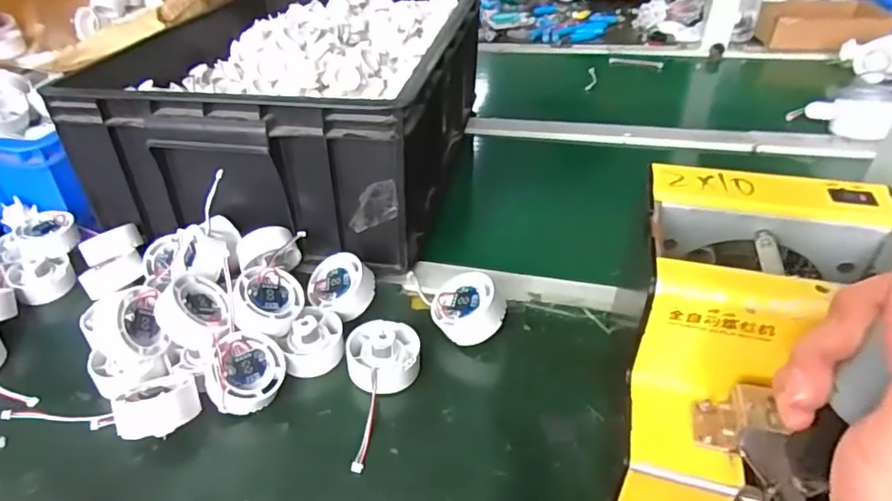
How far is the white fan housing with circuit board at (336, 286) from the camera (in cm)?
48.1
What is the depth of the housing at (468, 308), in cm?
44.5
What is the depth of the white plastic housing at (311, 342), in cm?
43.7
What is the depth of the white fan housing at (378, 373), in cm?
40.1
